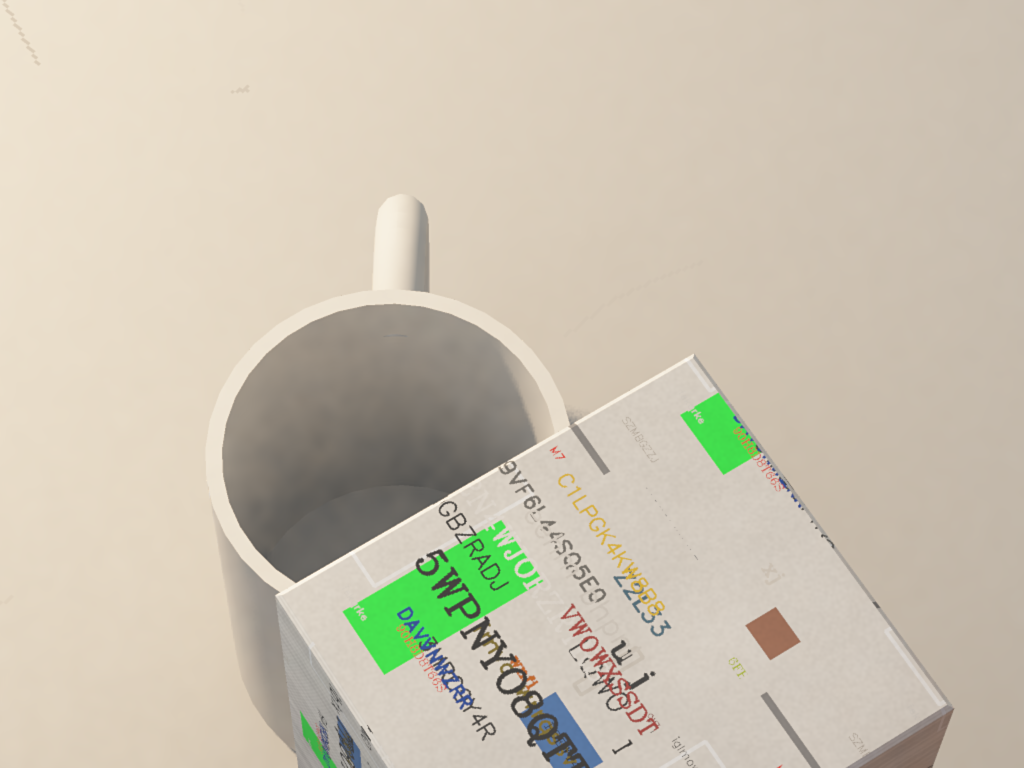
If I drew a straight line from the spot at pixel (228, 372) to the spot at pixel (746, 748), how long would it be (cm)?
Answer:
The real-world distance between the spot at pixel (228, 372) and the spot at pixel (746, 748) is approximately 26.8 cm.
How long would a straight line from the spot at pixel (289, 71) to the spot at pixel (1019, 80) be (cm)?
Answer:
Between the spot at pixel (289, 71) and the spot at pixel (1019, 80), the distance is 16.1 cm.
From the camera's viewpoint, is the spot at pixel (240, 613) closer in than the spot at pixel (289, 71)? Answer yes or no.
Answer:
Yes
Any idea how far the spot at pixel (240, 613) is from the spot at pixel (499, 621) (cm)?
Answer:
The distance of the spot at pixel (240, 613) from the spot at pixel (499, 621) is about 16.7 cm.
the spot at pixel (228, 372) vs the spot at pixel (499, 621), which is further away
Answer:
Of the spot at pixel (228, 372) and the spot at pixel (499, 621), the more remote from the camera is the spot at pixel (228, 372).
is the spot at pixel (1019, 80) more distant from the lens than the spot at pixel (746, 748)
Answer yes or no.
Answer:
Yes
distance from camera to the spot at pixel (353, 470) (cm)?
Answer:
Seen from the camera, the spot at pixel (353, 470) lies at a depth of 69.9 cm.
